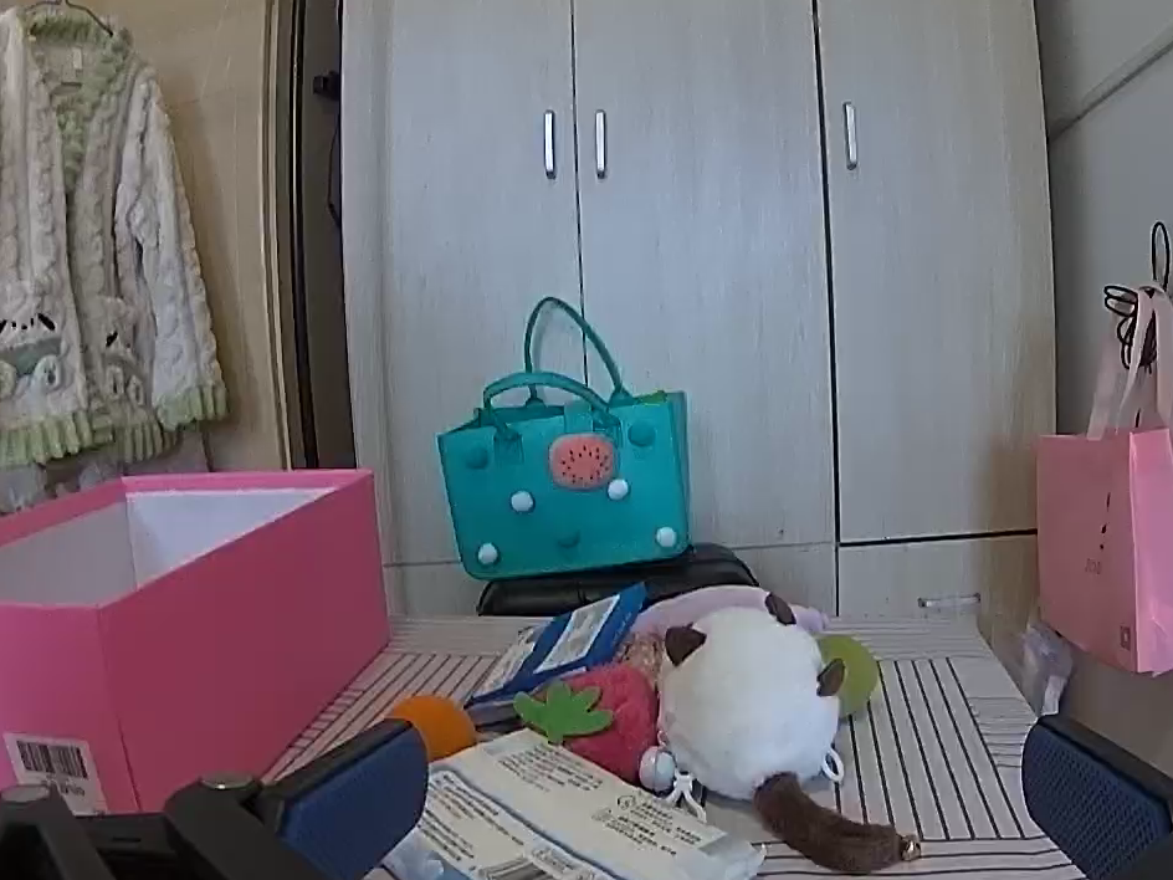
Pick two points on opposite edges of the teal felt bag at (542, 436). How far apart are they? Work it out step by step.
Real size: about 30.7 cm
Endpoints: (439, 449), (685, 419)
Size in pixels = sqrt((685 - 439)^2 + (449 - 419)^2) = 248 px
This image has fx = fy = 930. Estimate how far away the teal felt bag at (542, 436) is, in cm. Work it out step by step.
Depth = focal length * real size / size in pixels = 930 * 30.7 / 248 = 115.1 cm
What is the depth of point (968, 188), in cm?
127.1
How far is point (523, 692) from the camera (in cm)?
42.8
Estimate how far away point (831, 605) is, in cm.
138.6
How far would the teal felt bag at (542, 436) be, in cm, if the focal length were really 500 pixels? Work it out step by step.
Depth = focal length * real size / size in pixels = 500 * 30.7 / 248 = 61.9 cm
